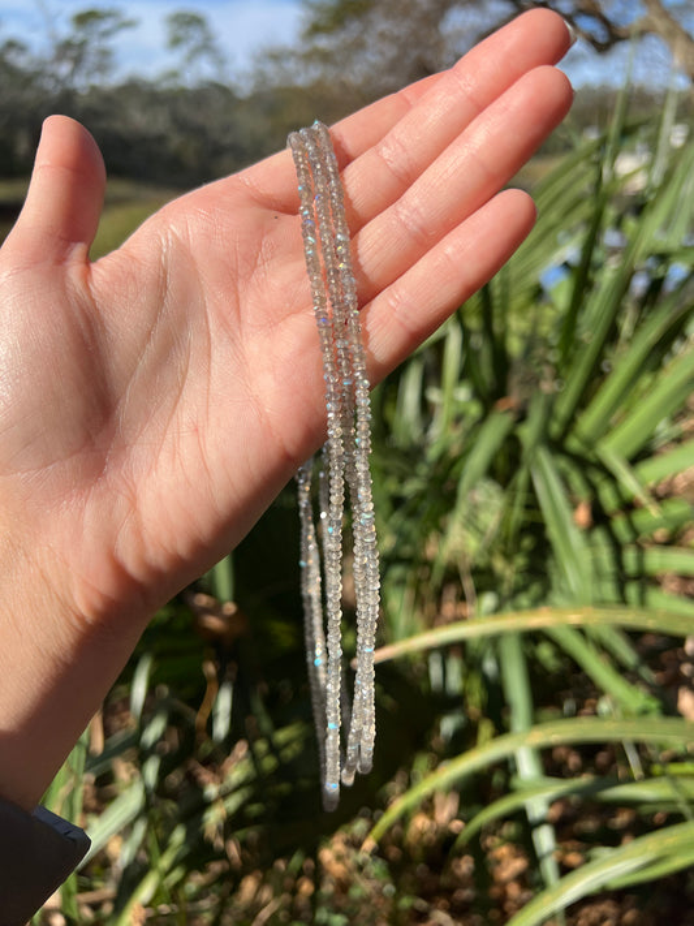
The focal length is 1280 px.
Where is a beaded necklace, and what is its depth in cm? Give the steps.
Position in the image: (335, 477)
Opposite edges: (319, 123), (335, 805)
Size in the image = sqrt((335 - 319)^2 + (805 - 123)^2) = 682 px
True size: about 17.5 cm
Depth = focal length * true size / size in the image = 1280 * 17.5 / 682 = 32.8 cm
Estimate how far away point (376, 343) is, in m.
0.326
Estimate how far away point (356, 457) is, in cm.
32.9
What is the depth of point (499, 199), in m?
0.315
